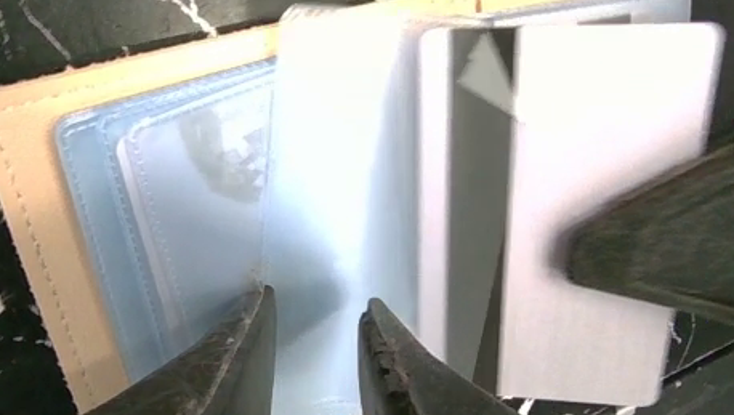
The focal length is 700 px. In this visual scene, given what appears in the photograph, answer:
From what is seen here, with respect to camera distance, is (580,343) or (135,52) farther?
(580,343)

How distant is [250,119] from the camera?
0.136 meters

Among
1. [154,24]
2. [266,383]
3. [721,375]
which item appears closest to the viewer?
[154,24]

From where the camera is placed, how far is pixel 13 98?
11.6 cm

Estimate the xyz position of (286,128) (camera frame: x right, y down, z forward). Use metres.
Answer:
(-0.017, -0.016, 0.140)

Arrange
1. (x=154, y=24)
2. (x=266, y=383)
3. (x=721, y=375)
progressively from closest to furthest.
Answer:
(x=154, y=24) < (x=266, y=383) < (x=721, y=375)

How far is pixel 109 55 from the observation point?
122 mm

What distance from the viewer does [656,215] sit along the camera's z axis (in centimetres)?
13.5

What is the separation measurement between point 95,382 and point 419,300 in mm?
73

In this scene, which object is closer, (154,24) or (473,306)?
(154,24)

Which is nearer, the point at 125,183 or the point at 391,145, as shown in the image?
the point at 125,183

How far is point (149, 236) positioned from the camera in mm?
134

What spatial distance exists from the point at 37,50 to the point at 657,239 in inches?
4.70

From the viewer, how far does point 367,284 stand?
0.160 m

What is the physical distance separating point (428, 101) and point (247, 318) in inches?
2.21

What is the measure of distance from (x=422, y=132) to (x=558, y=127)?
1.05 inches

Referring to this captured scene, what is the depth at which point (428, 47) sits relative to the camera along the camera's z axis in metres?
0.138

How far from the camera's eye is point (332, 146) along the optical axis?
0.478 feet

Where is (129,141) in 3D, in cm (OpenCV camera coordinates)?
(-4.4, -1.2, 12.7)

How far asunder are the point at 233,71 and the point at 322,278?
0.165ft

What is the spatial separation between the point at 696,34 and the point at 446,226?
0.060 metres

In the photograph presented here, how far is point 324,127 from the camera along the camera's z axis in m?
0.143

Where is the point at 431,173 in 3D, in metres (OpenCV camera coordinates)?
(0.013, -0.007, 0.148)
